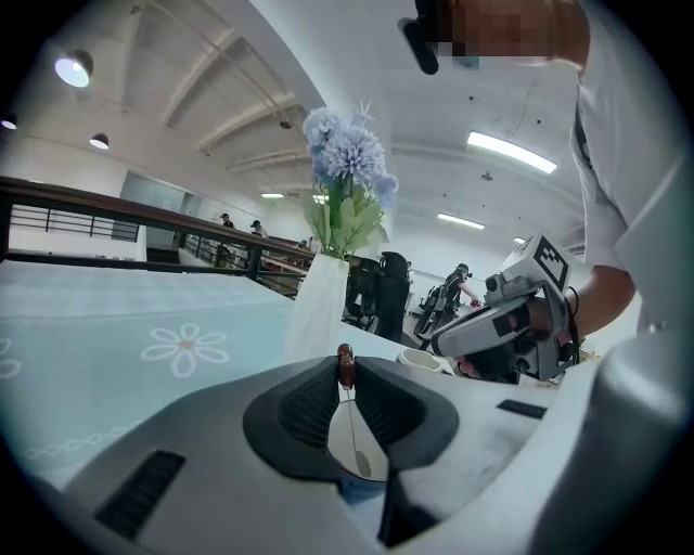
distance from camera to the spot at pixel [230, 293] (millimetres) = 548
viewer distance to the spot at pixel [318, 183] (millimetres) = 175
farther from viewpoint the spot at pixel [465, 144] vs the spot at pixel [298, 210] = spot at pixel [298, 210]
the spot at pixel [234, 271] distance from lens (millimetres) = 939
